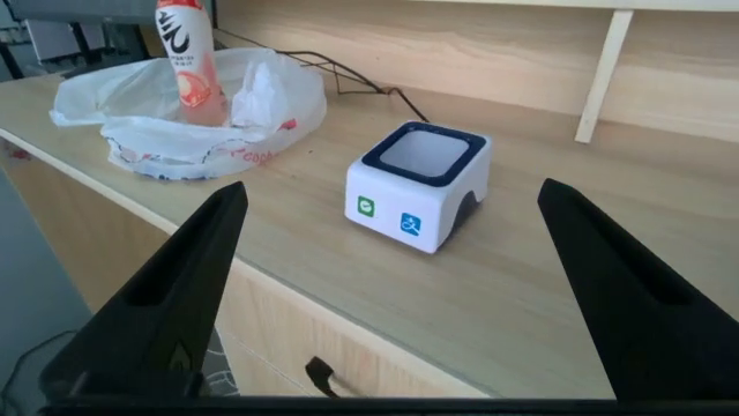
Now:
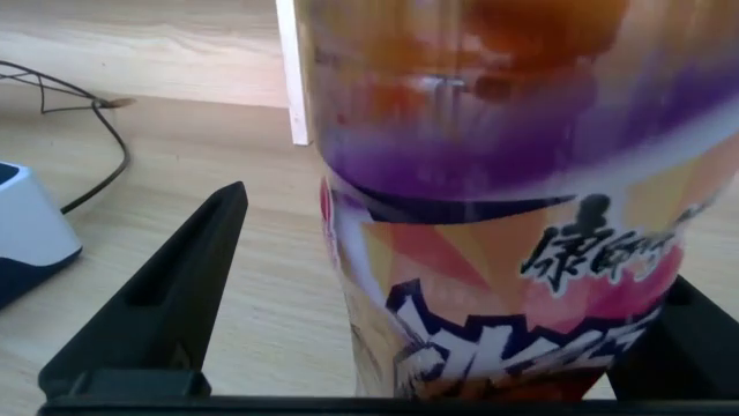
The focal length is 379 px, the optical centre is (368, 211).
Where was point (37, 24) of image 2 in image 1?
[333, 25]
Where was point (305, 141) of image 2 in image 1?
[588, 140]
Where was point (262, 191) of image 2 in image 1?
[578, 174]
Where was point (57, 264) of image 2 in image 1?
[477, 203]
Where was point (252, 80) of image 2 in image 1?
[516, 83]
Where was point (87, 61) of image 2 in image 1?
[364, 55]
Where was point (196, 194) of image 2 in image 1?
[524, 170]
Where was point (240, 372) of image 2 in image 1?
hidden
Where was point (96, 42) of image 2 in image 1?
[379, 41]
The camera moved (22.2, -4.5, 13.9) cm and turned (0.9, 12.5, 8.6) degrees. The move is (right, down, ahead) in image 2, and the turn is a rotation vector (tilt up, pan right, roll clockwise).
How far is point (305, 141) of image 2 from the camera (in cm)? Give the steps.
Same point in image 1: (588, 140)
Lens distortion: small
With the camera's turn undone = (588, 140) rotated by (-0.9, -12.5, -8.6) degrees = (477, 129)
Disparity in x = 477 - 305 = 172 px
Pixels from centre = 477 - 368 = 109 px
Depth = (focal length × move right - pixels from centre × move ahead) / disparity = (379 × 22.2 - 109 × 13.9) / 172 = (8413.8 - 1515.1) / 172 = 6898.7 / 172 = 40.1 cm
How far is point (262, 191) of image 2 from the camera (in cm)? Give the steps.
Same point in image 1: (578, 174)
Lens distortion: small
With the camera's turn undone = (578, 174) rotated by (-0.9, -12.5, -8.6) degrees = (474, 161)
Disparity in x = 474 - 262 = 212 px
Pixels from centre = 474 - 368 = 106 px
Depth = (focal length × move right - pixels from centre × move ahead) / disparity = (379 × 22.2 - 106 × 13.9) / 212 = (8413.8 - 1473.4) / 212 = 6940.4 / 212 = 32.7 cm
